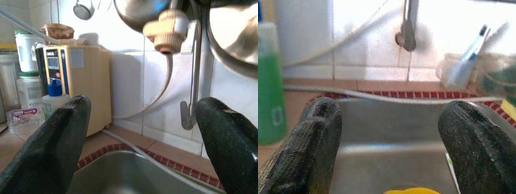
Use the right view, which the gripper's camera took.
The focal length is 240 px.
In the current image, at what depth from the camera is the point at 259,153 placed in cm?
31.4

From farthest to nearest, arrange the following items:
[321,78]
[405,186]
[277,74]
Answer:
[321,78] > [405,186] > [277,74]

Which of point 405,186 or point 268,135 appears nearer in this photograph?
point 268,135

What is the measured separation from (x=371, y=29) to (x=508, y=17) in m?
0.34

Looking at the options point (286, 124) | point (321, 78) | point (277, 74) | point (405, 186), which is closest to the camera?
point (277, 74)

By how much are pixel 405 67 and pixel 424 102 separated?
4.43 inches

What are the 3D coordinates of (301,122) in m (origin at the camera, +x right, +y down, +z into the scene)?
(-0.028, 0.008, 0.076)

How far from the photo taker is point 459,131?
0.294 ft

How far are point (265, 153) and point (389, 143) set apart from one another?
313 millimetres

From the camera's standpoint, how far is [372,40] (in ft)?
1.78

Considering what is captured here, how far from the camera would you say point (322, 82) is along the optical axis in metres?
0.55

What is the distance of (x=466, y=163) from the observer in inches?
3.28

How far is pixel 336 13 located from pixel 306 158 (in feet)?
1.61

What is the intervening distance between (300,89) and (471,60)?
388mm

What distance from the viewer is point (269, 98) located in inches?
11.88

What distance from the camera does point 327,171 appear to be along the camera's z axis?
0.08m

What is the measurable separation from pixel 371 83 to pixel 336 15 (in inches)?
6.91

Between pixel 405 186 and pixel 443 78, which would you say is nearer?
pixel 405 186

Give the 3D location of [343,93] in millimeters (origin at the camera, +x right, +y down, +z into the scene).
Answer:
(-94, -9, 501)

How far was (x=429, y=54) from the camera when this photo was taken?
0.59 m

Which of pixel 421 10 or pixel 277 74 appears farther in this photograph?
pixel 421 10

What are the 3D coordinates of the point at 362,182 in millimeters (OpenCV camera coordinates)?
(-52, 182, 497)

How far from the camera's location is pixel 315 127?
0.240 ft
